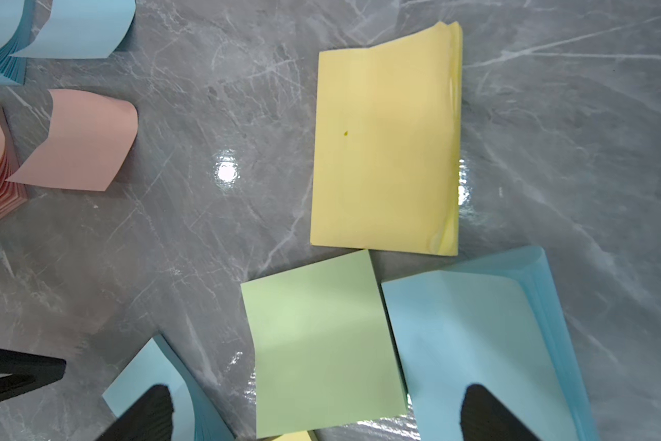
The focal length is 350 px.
Need the farther of the green page @ 329,381 and the blue page @ 92,10 from the camera.
the blue page

Width across the top yellow page @ 387,138, please.
approximately 0.076 metres

I'm about to grab the green page @ 329,381. How wide is it?
approximately 0.075 metres

